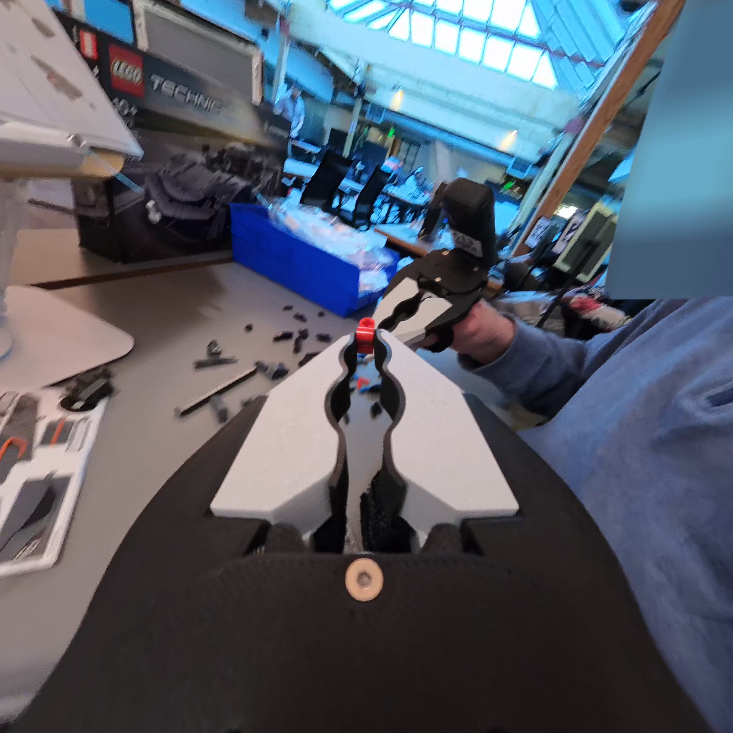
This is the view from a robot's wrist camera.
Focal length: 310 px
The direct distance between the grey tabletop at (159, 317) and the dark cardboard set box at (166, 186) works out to 9.0 inches.
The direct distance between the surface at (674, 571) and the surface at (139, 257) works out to 26.8 inches.
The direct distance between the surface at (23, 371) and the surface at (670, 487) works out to 19.9 inches.
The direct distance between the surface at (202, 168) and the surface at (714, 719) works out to 29.4 inches.
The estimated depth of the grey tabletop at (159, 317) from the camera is 15.4 inches.
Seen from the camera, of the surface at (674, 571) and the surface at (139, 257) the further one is the surface at (139, 257).
